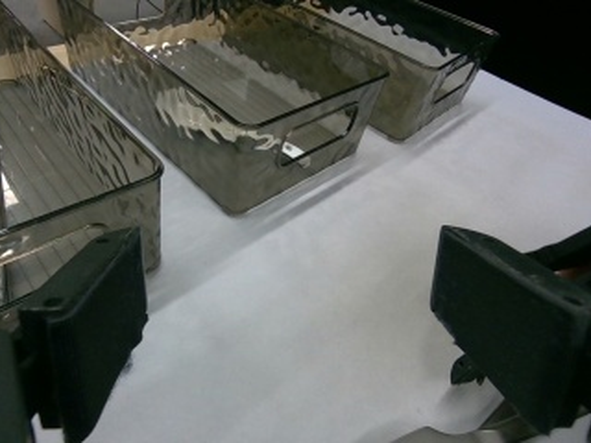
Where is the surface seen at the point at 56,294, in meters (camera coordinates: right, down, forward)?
(-0.040, 0.012, 0.063)

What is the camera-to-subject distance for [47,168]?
27.0 cm

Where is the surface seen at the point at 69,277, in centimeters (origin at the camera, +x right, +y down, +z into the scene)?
(-4.1, 1.0, 6.8)

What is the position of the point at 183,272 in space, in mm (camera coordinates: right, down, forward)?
(-69, 31, 240)

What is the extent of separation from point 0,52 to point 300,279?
12.61 inches

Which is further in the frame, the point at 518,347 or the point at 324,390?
the point at 324,390

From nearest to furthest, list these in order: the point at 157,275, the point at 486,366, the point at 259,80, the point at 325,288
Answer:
the point at 486,366 → the point at 157,275 → the point at 325,288 → the point at 259,80

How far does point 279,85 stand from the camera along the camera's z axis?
1.307ft

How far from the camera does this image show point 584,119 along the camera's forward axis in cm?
51.6

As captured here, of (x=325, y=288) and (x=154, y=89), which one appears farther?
(x=154, y=89)

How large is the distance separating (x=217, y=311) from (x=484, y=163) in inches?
11.88

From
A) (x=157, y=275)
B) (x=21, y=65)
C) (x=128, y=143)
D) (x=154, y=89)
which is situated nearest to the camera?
(x=128, y=143)

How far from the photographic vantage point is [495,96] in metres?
0.51

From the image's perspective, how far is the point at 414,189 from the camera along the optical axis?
1.140 ft

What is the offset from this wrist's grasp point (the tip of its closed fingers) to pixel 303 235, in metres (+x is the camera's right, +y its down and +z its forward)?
(0.005, 0.003, 0.170)

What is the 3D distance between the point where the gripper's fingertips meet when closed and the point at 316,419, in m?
0.13

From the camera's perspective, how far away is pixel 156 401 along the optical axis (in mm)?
186

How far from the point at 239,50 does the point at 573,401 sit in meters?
0.42

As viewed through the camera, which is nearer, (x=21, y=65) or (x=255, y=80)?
(x=21, y=65)

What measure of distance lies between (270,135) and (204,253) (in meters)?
0.09

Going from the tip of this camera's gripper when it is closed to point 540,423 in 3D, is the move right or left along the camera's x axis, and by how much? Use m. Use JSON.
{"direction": "right", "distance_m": 0.043}

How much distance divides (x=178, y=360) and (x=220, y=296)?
46 millimetres

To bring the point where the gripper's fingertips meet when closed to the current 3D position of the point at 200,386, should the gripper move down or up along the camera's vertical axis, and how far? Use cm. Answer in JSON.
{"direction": "down", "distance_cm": 7.6}

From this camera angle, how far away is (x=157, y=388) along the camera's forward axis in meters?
0.19

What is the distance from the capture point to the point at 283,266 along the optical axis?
260 mm

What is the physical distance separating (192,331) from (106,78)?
0.24 meters

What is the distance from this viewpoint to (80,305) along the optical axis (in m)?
0.06
